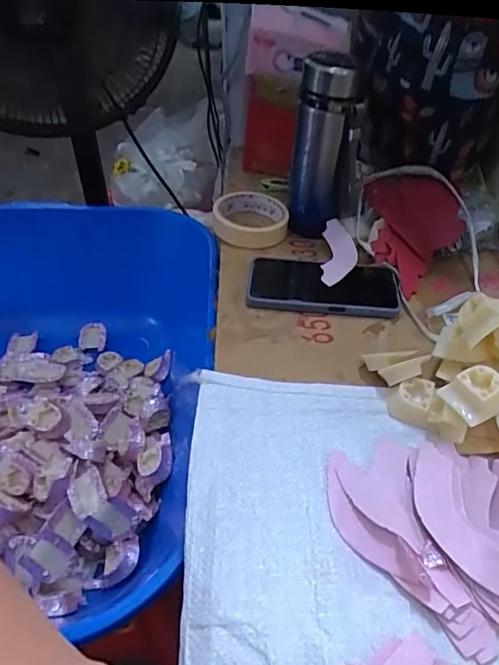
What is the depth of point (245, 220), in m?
0.628
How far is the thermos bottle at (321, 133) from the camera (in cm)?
59.7
